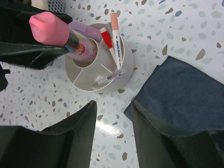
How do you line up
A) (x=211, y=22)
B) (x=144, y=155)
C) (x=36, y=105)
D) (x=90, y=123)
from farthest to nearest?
(x=36, y=105) > (x=211, y=22) > (x=90, y=123) > (x=144, y=155)

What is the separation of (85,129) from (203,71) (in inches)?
11.38

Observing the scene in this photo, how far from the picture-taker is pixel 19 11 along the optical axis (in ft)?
0.629

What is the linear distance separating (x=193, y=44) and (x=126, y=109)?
8.24 inches

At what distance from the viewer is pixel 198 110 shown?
272 millimetres

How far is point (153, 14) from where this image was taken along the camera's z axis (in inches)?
13.55

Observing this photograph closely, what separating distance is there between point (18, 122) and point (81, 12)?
0.456 meters

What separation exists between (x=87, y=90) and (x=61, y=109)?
0.612ft

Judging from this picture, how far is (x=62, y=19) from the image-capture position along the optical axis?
0.202 m

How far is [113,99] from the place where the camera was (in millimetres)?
363

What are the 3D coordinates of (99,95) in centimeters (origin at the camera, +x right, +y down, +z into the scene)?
(-4.1, 2.5, 38.0)

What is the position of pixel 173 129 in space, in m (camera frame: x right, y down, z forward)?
(0.030, 0.023, 0.071)

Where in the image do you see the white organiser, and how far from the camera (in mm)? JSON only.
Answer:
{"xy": [120, 77], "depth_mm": 285}

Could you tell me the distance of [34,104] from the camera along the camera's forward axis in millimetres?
483

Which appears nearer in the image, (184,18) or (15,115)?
(184,18)

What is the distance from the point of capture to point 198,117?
271mm

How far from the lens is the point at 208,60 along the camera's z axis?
28.4 centimetres

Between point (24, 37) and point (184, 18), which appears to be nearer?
point (24, 37)
